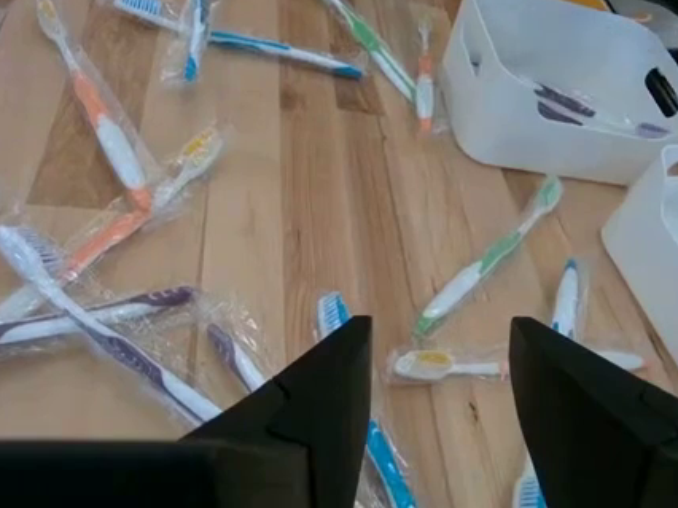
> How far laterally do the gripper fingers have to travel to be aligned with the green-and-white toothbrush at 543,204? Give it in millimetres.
101 mm right
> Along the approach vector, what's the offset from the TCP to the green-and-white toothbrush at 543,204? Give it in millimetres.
about 277 mm
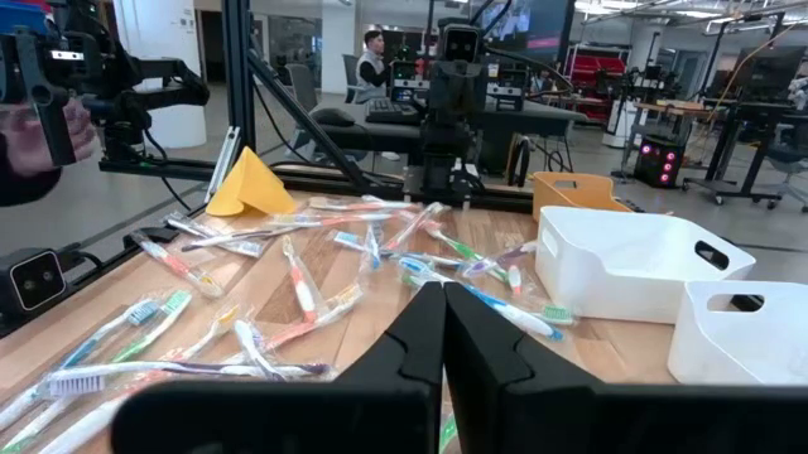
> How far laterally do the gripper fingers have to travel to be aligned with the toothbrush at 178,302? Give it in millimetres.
225 mm left
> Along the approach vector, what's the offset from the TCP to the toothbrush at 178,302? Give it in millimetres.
about 240 mm
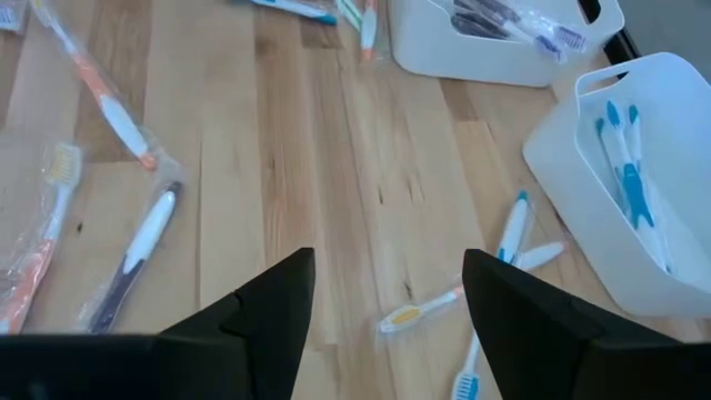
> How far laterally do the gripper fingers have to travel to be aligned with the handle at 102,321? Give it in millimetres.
166 mm left
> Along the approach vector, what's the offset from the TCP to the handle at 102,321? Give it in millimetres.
about 85 mm
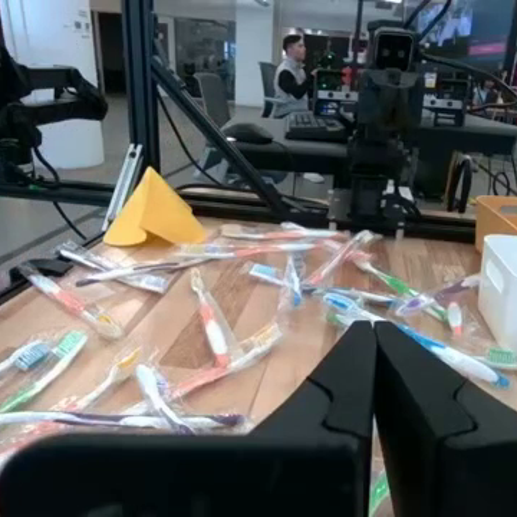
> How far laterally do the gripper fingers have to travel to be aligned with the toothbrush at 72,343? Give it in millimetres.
225 mm left
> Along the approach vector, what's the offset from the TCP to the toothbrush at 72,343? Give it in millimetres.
about 240 mm
